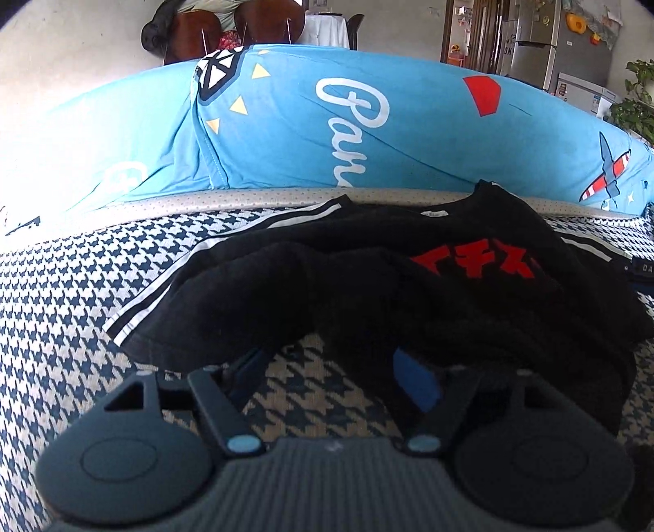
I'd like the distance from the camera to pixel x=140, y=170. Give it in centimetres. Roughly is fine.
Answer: 30
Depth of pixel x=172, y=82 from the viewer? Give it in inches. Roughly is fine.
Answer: 10
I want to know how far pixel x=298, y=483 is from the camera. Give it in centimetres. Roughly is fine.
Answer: 5
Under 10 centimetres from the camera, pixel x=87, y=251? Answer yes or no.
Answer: no
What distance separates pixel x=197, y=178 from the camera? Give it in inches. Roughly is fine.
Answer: 12
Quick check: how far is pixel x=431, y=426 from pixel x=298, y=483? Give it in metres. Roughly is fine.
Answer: 0.04
